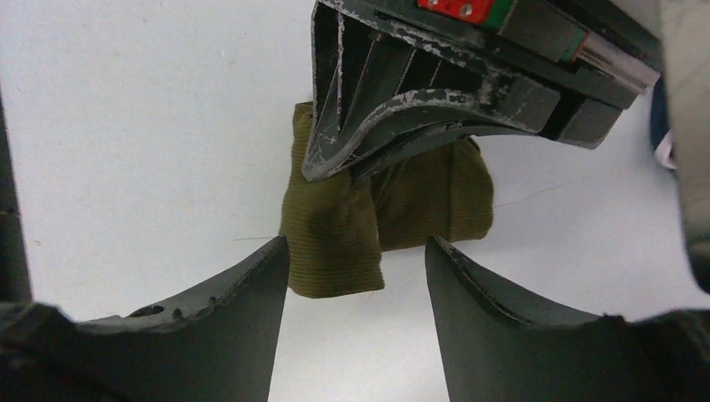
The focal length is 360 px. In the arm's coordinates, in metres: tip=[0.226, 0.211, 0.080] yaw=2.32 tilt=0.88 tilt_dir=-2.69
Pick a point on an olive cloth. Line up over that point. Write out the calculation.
Olive cloth: pixel (348, 221)
Spot straight below the gripper: (340, 235)
Error right in the image ≈ 0.005 m
Error up in the image ≈ 0.007 m
Image right, in the arm's axes = (cos(yaw), sin(yaw)) = (cos(2.32), sin(2.32)) = (-0.681, 0.732)
Image up, in the arm's axes = (-sin(yaw), cos(yaw)) = (-0.732, -0.681)
Move = error right × image right + error up × image up = 0.005 × (-0.681, 0.732) + 0.007 × (-0.732, -0.681) = (-0.009, -0.001) m
Target = tip + move = (0.226, 0.211) + (-0.009, -0.001) = (0.217, 0.210) m
Length of the move = √((-0.009)² + (-0.001)²) = 0.009 m
Lined up before moving (within 0.02 m)? 0.009 < 0.02, so yes
